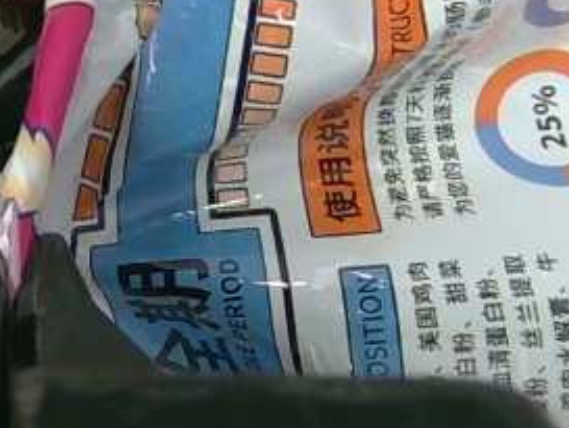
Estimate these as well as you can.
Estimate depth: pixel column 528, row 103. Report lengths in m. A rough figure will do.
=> Pixel column 528, row 103 sits about 0.17 metres away.
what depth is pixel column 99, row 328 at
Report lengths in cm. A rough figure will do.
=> Looks like 10 centimetres.
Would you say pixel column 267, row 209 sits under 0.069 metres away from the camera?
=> No.
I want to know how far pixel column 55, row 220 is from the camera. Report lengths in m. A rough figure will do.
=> Depth: 0.14 metres.
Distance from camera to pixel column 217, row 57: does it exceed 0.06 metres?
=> Yes.
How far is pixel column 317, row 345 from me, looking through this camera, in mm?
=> Roughly 159 millimetres.
